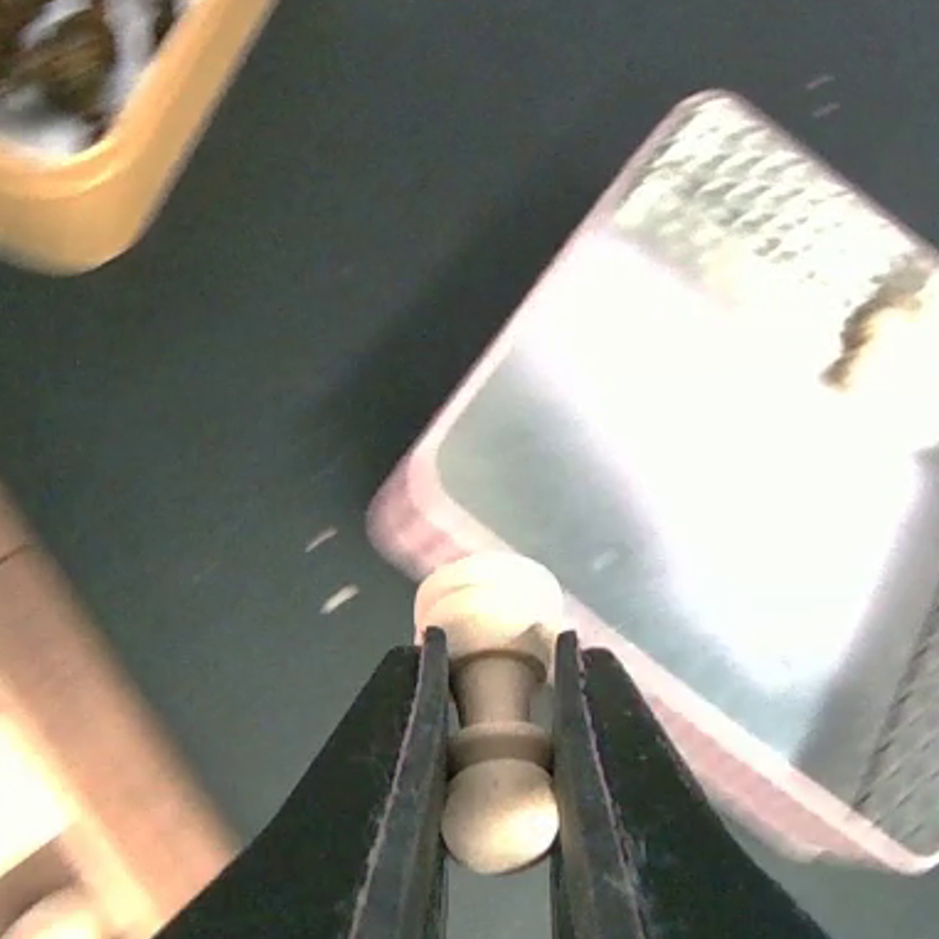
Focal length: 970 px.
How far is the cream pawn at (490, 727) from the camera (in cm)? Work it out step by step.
Real size ≈ 3.0 cm
Opposite edges: (490, 553), (490, 873)
Apparent size = 873 − 553 = 320 px
Distance from the camera = focal length × real size / apparent size = 970 × 3.0 / 320 = 9.1 cm
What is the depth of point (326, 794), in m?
0.063
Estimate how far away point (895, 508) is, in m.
0.328
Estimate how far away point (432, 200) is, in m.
0.320
